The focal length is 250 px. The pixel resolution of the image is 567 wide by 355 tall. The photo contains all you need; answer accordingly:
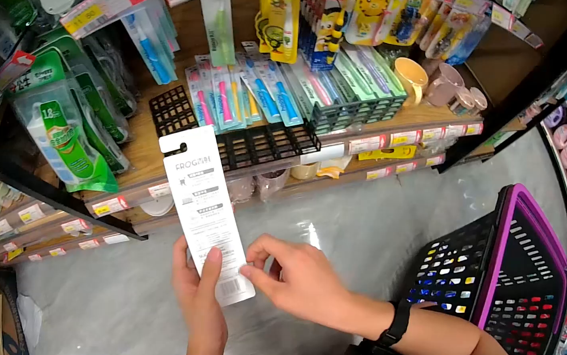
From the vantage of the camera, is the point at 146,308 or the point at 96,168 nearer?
the point at 96,168

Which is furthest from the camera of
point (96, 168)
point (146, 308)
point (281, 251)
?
point (146, 308)

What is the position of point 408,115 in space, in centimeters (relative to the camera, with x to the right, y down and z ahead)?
(32.6, -16.7, 57.4)

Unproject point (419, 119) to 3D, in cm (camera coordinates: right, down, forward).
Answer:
(36.5, -16.2, 57.7)

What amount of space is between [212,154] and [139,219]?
558 millimetres

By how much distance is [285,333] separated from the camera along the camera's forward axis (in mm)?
659

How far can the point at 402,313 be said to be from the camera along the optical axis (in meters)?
0.242

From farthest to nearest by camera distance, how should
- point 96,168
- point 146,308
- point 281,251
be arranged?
point 146,308, point 96,168, point 281,251

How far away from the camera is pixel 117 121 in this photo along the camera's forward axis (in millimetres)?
401

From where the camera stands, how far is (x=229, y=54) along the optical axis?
40.0cm

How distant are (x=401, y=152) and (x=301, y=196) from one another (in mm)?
389

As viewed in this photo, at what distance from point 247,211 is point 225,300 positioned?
53.2cm

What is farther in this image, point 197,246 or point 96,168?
point 96,168

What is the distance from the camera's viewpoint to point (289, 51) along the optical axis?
0.395 m

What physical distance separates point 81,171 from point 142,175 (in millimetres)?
132

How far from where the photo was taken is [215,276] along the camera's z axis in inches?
10.06

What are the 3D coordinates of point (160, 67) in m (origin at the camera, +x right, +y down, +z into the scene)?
(-0.209, -0.196, 0.359)

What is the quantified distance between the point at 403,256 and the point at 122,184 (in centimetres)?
90.2

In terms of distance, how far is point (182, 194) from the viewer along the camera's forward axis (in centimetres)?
26.4

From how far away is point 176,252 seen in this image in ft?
0.886

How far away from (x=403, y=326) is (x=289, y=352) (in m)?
0.578

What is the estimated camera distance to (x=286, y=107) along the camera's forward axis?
0.506m
